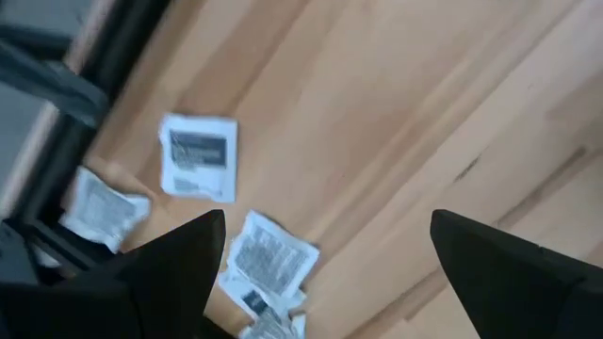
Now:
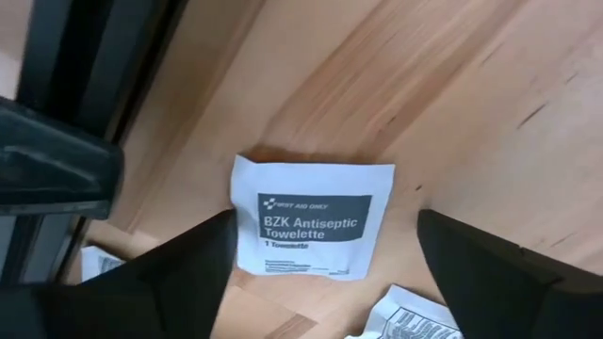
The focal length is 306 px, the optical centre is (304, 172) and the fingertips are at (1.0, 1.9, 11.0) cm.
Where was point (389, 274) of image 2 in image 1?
[247, 199]
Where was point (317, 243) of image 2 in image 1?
[201, 169]
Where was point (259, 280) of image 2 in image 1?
[175, 201]
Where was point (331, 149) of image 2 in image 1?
[210, 109]
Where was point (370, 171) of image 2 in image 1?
[225, 123]
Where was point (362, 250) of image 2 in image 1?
[228, 179]
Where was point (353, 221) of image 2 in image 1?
[219, 154]
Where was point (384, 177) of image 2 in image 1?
[232, 128]
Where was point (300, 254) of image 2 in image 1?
[192, 176]
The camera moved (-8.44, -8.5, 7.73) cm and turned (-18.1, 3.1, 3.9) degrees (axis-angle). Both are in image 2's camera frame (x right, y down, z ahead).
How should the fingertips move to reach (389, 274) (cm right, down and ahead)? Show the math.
Match in image 1: (247, 199)
Lens distortion: small
Corrected for the turn = (247, 199) rotated by (18.1, -3.1, -3.9) degrees = (227, 105)
Shift in y = 105 - 274 = -169 px
Pixels from centre = 105 - 172 = -67 px
Depth = (focal length * move down - pixels from centre * move ahead) / shift = (306 * (-8.5) - (-67) * 7.73) / (-169) = (-2601 - (-517.91)) / (-169) = -2083.09 / (-169) = 12.3 cm
Right of the camera = (x - centre x) * depth / focal length = (389 - 304) * 12.3 / 306 = 3.4 cm
Down from the camera = (y - centre y) * depth / focal length = (274 - 172) * 12.3 / 306 = 4.1 cm
From the fingertips = (right, down, depth) - fingertips = (3.4, 4.1, 12.3) - (1.0, 1.9, 11.0) = (2.4, 2.2, 1.3) cm
Between the fingers? no
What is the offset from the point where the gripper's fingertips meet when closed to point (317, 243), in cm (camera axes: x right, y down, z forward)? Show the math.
Match in image 1: (201, 169)
Lens distortion: small
Corrected for the turn = (201, 169) rotated by (18.1, -3.1, -3.9) degrees = (173, 76)
Shift in y = 76 - 243 = -167 px
Pixels from centre = 76 - 172 = -96 px
Depth = (focal length * move down - pixels from centre * move ahead) / shift = (306 * (-8.5) - (-96) * 7.73) / (-167) = (-2601 - (-742.08)) / (-167) = -1858.92 / (-167) = 11.1 cm
Right of the camera = (x - centre x) * depth / focal length = (317 - 304) * 11.1 / 306 = 0.5 cm
Down from the camera = (y - centre y) * depth / focal length = (243 - 172) * 11.1 / 306 = 2.6 cm
From the fingertips = (right, down, depth) - fingertips = (0.5, 2.6, 11.1) - (1.0, 1.9, 11.0) = (-0.5, 0.7, 0.1) cm
Between the fingers? yes
